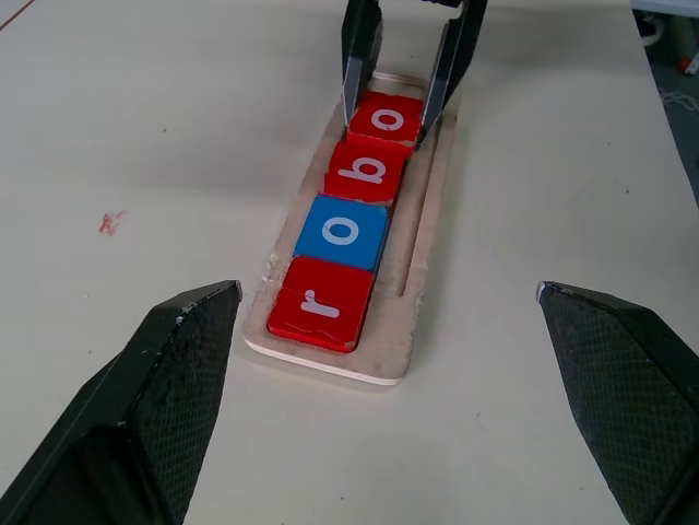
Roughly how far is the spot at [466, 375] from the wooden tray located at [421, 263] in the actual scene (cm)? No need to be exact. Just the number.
5
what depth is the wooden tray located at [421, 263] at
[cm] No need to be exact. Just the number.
17
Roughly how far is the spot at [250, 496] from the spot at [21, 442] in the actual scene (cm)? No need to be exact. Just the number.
7
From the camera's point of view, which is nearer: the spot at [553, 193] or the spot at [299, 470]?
spot at [299, 470]
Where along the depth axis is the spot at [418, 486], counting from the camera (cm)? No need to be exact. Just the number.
13
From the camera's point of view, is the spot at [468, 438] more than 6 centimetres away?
yes
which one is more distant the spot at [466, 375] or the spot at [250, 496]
spot at [466, 375]
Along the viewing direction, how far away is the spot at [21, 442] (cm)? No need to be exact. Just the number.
13
